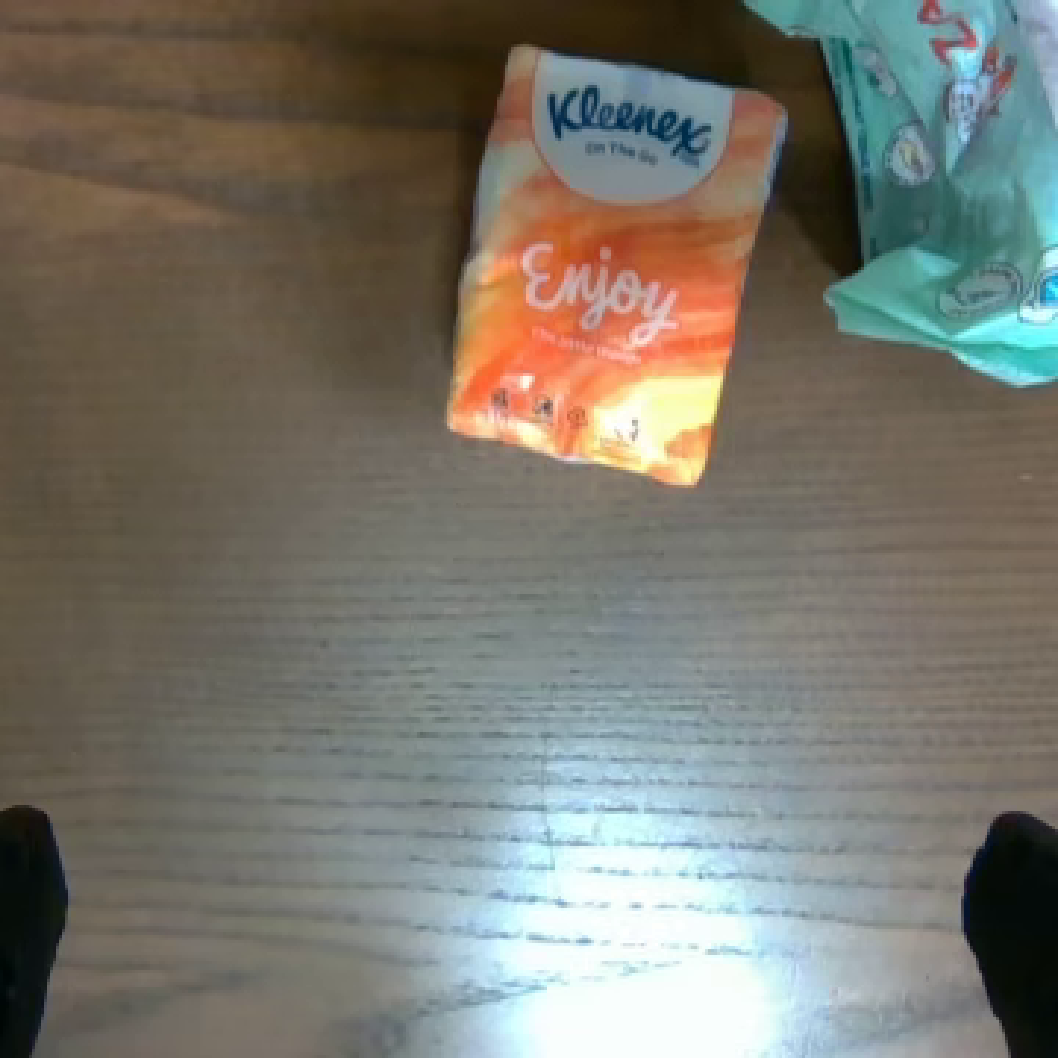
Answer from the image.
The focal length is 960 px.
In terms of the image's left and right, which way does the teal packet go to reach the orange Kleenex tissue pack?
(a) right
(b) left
(b)
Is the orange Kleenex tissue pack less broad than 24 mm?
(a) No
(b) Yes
(a)
